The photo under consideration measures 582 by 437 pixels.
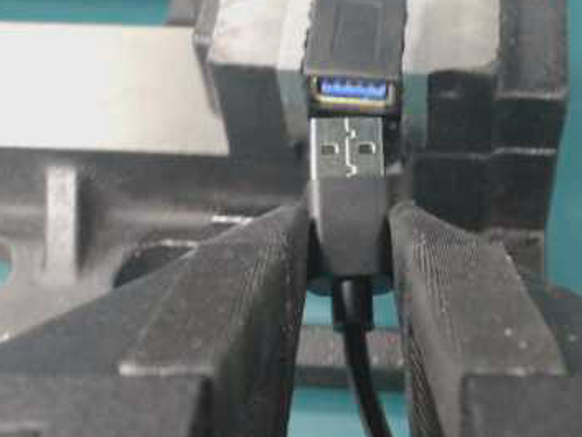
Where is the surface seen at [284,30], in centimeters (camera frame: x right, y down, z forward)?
(-0.1, -3.4, 19.4)

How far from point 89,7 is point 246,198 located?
0.07m

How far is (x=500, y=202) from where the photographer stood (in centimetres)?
21.9

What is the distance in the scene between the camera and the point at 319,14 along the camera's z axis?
0.20 metres

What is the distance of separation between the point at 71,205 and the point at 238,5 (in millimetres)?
53

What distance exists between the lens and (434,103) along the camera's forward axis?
196 millimetres

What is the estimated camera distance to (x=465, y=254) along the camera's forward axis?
0.409 feet

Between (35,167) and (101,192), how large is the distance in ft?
0.04

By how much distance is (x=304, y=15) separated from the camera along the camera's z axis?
19.6 cm

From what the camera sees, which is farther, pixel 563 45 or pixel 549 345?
pixel 563 45

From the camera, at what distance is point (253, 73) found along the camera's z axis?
19.1cm

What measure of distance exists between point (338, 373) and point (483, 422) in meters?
0.13

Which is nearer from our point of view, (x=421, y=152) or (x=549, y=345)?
(x=549, y=345)

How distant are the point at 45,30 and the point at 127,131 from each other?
0.103 ft

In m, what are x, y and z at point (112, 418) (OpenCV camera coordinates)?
(-0.014, 0.015, 0.083)

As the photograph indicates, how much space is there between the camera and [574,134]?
0.815 feet

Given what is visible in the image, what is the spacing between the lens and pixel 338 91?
193 millimetres

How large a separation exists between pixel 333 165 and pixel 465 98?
40mm

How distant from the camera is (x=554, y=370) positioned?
0.295 ft

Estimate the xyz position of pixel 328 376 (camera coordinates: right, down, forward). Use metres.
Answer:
(0.007, 0.031, 0.210)
